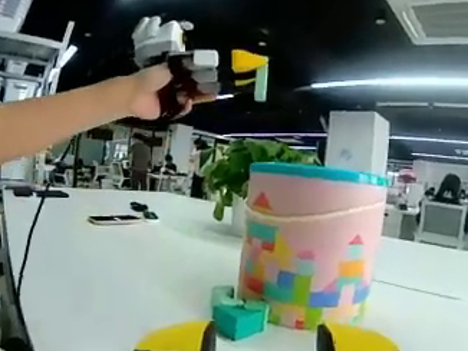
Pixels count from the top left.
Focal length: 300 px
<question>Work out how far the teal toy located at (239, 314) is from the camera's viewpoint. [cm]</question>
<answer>31.2 centimeters</answer>
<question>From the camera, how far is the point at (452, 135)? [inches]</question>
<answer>188.4 inches</answer>
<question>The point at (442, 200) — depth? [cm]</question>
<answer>231.1 centimeters</answer>
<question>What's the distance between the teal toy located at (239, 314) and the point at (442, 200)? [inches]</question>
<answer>109.4 inches</answer>
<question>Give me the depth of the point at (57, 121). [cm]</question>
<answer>34.4 centimeters</answer>
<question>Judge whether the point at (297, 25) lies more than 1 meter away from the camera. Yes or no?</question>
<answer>yes</answer>
